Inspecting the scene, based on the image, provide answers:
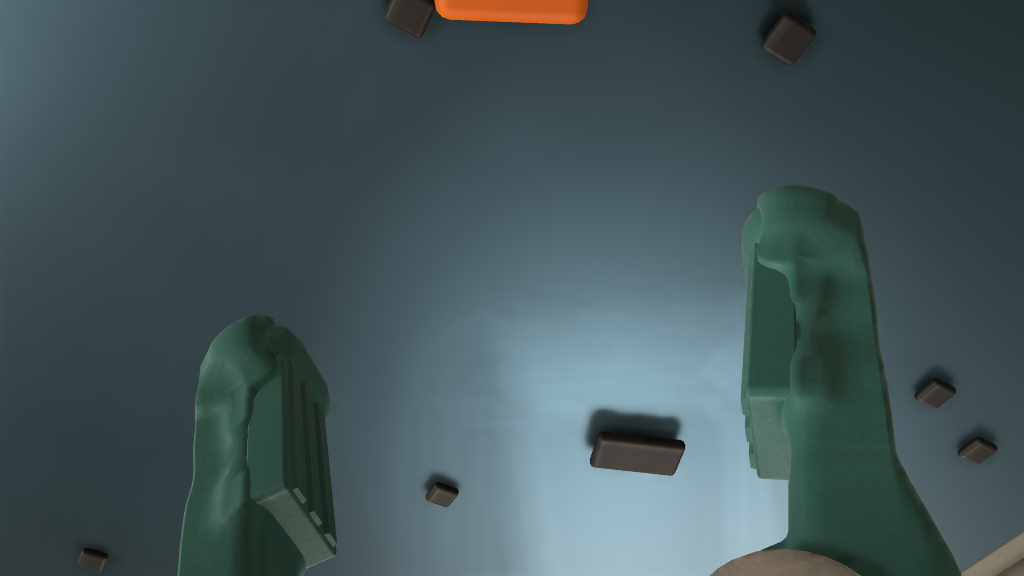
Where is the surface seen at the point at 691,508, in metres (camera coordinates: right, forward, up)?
(0.122, 0.496, -0.150)

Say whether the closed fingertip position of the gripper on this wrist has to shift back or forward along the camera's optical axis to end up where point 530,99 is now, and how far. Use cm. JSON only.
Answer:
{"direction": "forward", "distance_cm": 20.8}

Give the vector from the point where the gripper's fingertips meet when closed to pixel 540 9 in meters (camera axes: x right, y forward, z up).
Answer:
(0.009, 0.149, 0.107)

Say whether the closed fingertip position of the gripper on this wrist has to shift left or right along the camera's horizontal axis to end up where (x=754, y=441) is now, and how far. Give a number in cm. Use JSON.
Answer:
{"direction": "right", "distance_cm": 2.8}

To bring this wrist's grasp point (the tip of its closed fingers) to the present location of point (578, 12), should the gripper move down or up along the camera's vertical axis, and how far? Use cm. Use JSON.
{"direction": "up", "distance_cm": 10.6}

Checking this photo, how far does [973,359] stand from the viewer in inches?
16.52

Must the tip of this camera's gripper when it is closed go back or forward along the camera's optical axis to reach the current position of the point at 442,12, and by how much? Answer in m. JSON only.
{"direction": "forward", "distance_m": 0.151}

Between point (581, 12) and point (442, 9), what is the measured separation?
5.2 centimetres

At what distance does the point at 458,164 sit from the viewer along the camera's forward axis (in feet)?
1.15

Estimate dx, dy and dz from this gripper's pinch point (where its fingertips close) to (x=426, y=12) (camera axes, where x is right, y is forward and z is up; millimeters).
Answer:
(-37, 179, 117)

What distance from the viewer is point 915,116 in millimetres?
336

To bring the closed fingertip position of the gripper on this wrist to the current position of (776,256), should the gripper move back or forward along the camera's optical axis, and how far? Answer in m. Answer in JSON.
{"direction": "back", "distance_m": 0.024}

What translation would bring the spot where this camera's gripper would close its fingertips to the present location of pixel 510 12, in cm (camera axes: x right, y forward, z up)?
(-0.2, 15.0, 10.6)

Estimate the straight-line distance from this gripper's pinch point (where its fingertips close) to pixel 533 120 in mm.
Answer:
228

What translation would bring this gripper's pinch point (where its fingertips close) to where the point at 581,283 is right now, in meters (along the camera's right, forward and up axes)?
(0.036, 0.266, 0.005)

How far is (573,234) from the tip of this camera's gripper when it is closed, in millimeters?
252

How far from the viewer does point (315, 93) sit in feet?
1.08

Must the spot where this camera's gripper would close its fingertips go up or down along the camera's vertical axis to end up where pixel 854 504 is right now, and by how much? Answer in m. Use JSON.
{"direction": "down", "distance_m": 0.018}
